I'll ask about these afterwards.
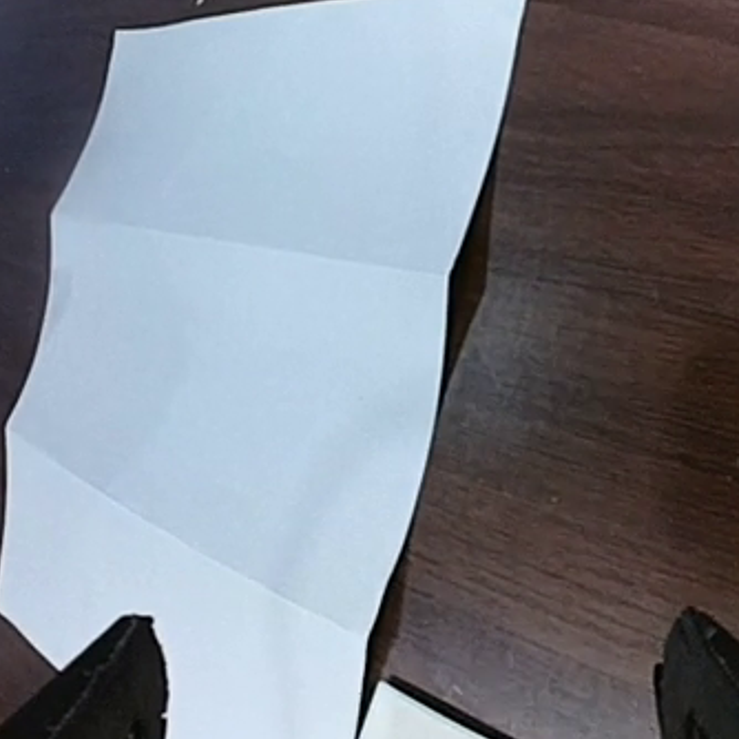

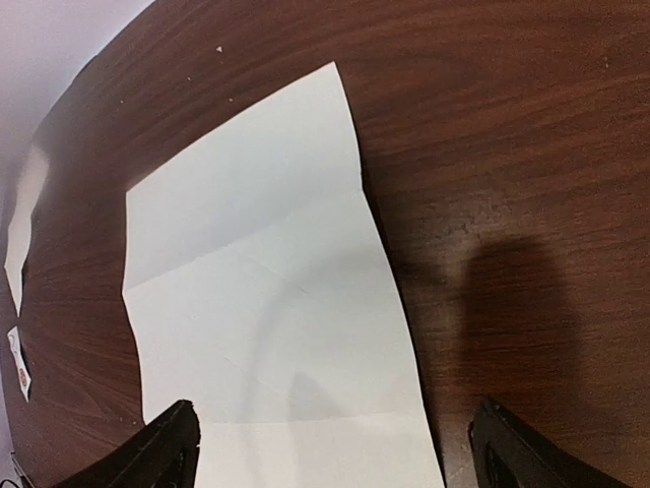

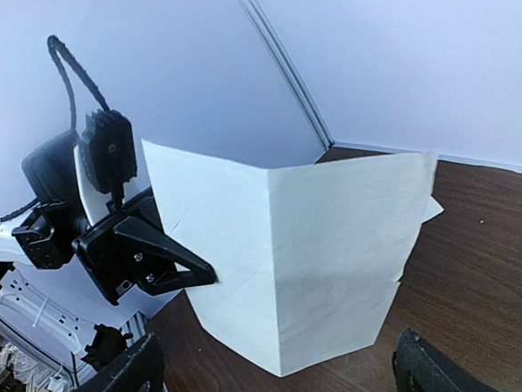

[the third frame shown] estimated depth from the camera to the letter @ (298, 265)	16cm
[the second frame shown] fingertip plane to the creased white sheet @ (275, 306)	7cm
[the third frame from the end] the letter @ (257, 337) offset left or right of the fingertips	4cm left
